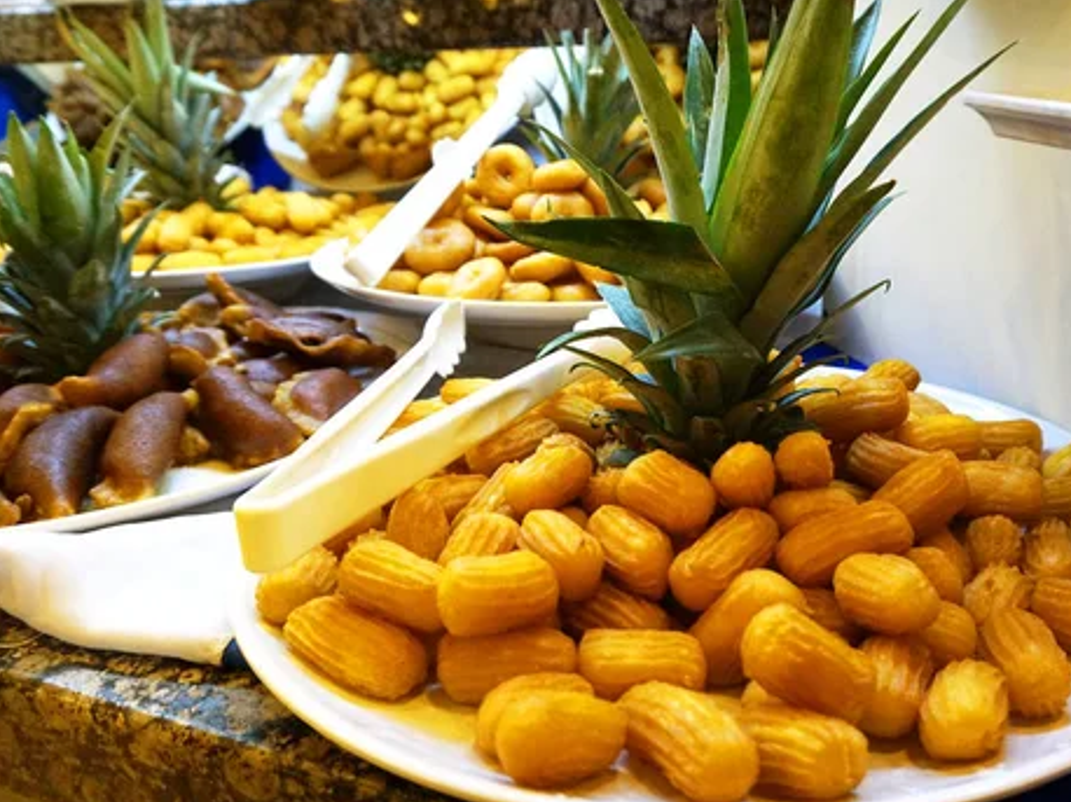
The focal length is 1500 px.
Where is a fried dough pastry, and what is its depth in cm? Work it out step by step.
Position in the image: (319, 340)
Edges: (244, 323), (394, 356)
Size in the image = √((394 − 244)² + (356 − 323)²) = 154 px
Actual size ≈ 9.5 cm
Depth = focal length × actual size / size in the image = 1500 × 9.5 / 154 = 92.5 cm
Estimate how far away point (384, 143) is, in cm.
146.3
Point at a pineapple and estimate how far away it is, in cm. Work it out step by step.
Position in the image: (160, 108)
Edges: (68, 15), (216, 209)
Size in the image = √((216 − 68)² + (209 − 15)²) = 244 px
Actual size ≈ 20.3 cm
Depth = focal length × actual size / size in the image = 1500 × 20.3 / 244 = 124.8 cm
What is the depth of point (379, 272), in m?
0.989
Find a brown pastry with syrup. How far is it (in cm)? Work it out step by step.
Position in the image: (59, 461)
Edges: (31, 501), (101, 408)
Size in the image = √((101 − 31)² + (501 − 408)²) = 116 px
Actual size ≈ 6.2 cm
Depth = focal length × actual size / size in the image = 1500 × 6.2 / 116 = 80.2 cm
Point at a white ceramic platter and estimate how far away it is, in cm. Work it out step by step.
Position in the image: (431, 305)
Edges: (312, 270), (583, 319)
Size in the image = √((583 − 312)² + (319 − 270)²) = 275 px
Actual size ≈ 17.3 cm
Depth = focal length × actual size / size in the image = 1500 × 17.3 / 275 = 94.4 cm
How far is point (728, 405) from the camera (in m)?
0.663
